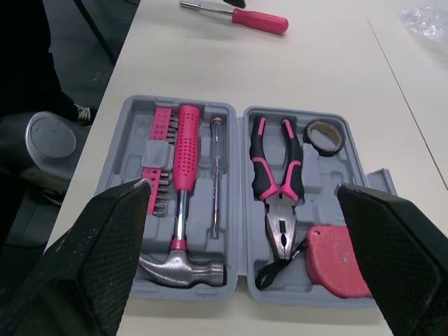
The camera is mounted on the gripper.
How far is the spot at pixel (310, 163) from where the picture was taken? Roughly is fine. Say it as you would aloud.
twenty-eight centimetres
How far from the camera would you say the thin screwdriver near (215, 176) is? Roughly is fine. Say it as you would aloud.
twenty-six centimetres
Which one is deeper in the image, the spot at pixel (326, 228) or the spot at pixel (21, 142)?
the spot at pixel (21, 142)
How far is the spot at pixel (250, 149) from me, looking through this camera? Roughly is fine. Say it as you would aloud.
twenty-eight centimetres
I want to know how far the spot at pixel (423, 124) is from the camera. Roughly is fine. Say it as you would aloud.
thirty-five centimetres
